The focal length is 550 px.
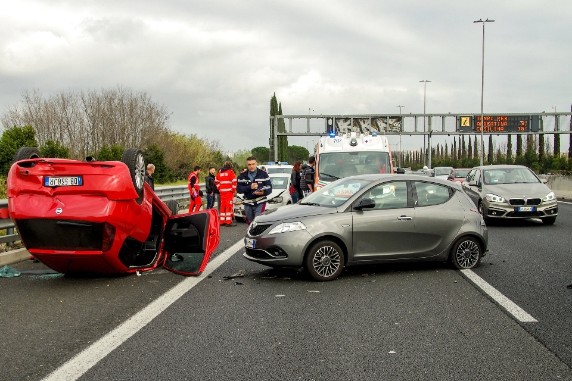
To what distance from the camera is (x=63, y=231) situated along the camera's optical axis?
634 centimetres

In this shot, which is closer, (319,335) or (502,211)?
(319,335)

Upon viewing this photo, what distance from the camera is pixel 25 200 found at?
6398 mm

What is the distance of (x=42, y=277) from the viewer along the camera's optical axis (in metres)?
7.65

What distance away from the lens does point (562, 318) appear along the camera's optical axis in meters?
5.40

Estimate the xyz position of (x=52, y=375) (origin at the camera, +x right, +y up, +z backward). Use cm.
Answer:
(-165, -131, -389)

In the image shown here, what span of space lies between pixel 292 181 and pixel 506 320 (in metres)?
10.3

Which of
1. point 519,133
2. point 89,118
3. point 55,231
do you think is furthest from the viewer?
point 519,133

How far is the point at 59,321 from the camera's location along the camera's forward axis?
5.40 meters

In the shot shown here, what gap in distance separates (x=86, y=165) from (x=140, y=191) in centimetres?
87

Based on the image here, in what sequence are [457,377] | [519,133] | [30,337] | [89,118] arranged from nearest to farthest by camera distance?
[457,377] → [30,337] → [89,118] → [519,133]

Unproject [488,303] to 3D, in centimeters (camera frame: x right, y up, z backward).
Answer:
(222, -124, -602)

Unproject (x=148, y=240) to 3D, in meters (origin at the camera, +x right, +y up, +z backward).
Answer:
(-2.08, -0.75, -8.32)

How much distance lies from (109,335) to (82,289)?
2.28 metres

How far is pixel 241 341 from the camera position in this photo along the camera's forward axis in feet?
15.4

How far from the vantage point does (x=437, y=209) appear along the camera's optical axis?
8000mm

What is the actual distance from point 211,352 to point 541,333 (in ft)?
9.57

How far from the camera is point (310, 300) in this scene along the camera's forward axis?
247 inches

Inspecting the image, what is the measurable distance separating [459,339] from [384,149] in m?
10.8

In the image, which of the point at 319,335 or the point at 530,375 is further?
the point at 319,335

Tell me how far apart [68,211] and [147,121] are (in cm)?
3541

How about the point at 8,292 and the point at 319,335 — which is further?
the point at 8,292

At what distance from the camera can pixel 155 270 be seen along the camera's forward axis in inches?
324
